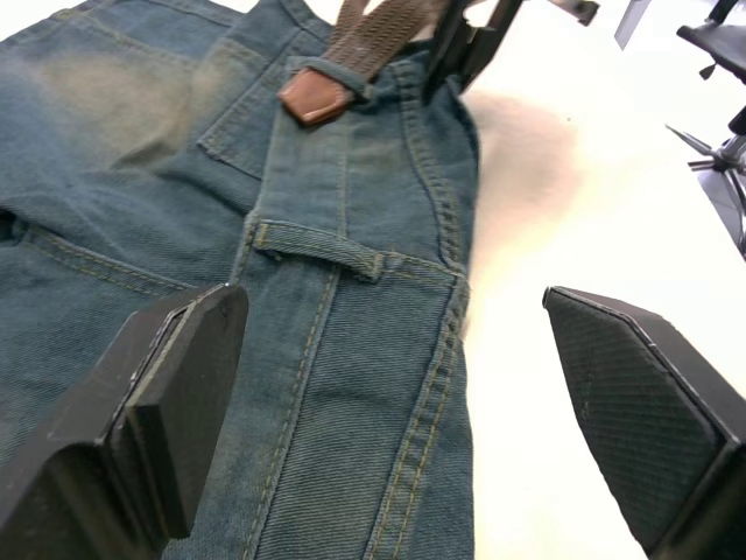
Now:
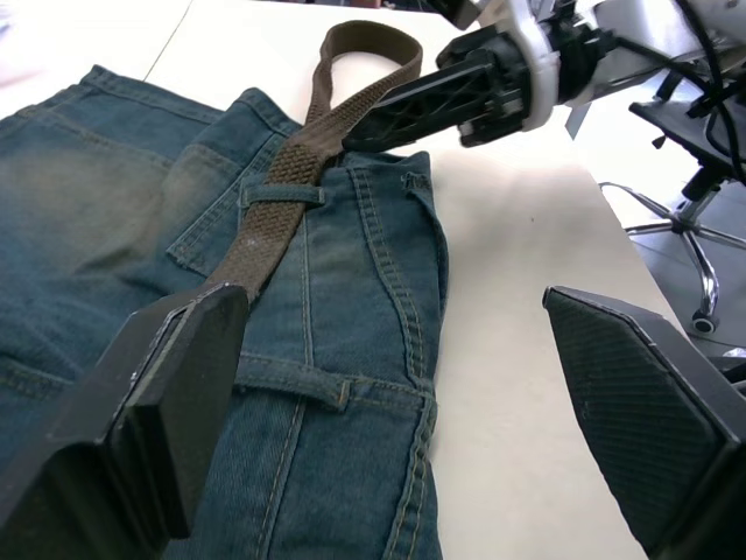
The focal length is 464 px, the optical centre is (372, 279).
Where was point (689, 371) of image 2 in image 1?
on the gripper
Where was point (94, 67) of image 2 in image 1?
out of view
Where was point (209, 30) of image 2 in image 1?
out of view
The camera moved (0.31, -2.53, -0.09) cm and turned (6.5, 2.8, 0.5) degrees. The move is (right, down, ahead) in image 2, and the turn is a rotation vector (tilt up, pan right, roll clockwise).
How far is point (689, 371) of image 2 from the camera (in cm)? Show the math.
In image 1: it moves with the camera, so can't triangulate
Estimated depth ≈ 6.5 cm
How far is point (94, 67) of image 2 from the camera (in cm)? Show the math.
In image 1: out of view, so can't triangulate
Estimated depth ≈ 44.0 cm
